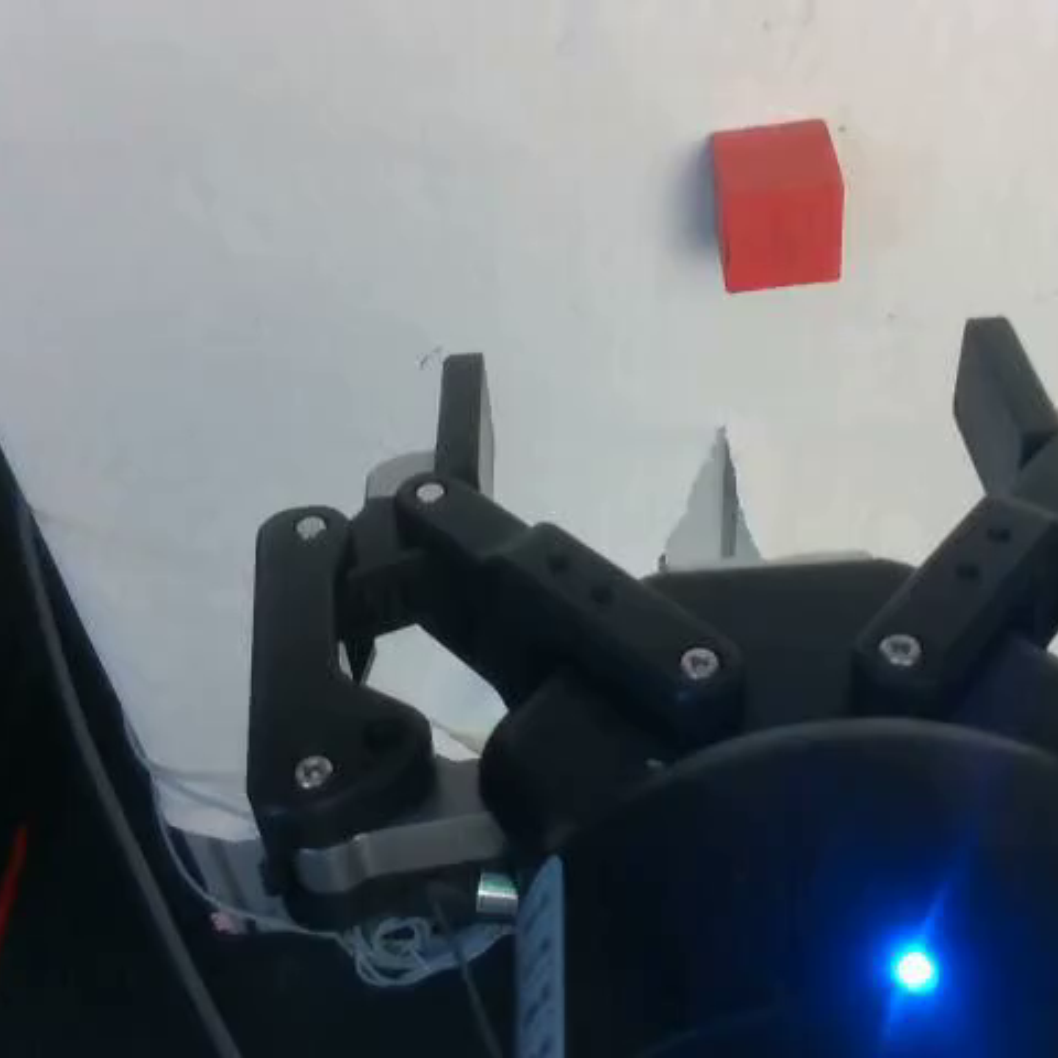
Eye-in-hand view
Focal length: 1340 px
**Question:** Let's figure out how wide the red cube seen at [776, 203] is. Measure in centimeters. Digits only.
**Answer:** 5.1

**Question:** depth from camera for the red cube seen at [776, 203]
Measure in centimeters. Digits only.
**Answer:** 54.3

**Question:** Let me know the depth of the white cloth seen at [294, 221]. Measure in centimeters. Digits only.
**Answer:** 60.8

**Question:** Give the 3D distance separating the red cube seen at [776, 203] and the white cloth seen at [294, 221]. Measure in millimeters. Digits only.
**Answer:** 217

